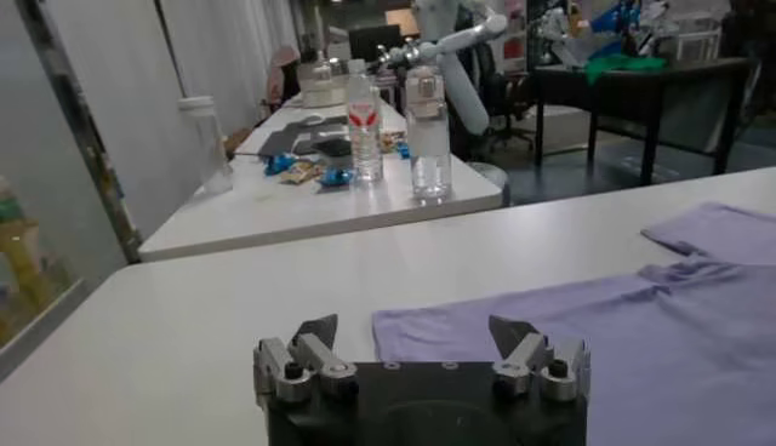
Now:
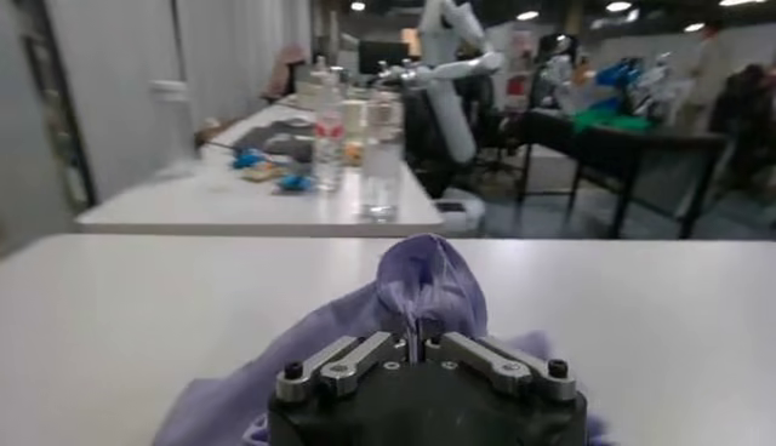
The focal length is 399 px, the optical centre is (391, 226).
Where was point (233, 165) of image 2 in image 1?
[266, 172]
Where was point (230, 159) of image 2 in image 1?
[264, 166]
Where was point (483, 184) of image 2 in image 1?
[496, 154]
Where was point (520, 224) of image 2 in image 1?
[543, 187]
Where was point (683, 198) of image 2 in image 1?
[712, 131]
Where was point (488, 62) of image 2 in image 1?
[492, 26]
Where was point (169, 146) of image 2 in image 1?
[202, 163]
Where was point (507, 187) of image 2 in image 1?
[522, 152]
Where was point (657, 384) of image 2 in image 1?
out of view
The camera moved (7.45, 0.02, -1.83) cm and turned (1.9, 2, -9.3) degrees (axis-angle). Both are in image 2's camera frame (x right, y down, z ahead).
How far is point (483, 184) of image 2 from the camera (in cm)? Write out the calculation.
Match in image 1: (496, 154)
Lens distortion: small
With the camera's turn undone = (496, 154) rotated by (-1.9, -2, 9.3) degrees = (490, 185)
Parallax in x = 490 − 483 = 7 px, too small to triangulate
Depth by eye ≈ 355.8 cm
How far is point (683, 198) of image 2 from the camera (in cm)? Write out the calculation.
Match in image 1: (712, 131)
Lens distortion: small
With the camera's turn undone = (712, 131) rotated by (-1.9, -2, 9.3) degrees = (698, 197)
Parallax in x = 698 − 683 = 15 px
Pixels from centre = 698 − 391 = 307 px
Depth = (focal length × move right − pixels from centre × move ahead) / parallax = (399 × 7.45 − 307 × (-1.83)) / 15 = (2972.55 − (-561.81)) / 15 = 3534.36 / 15 = 235.6 cm
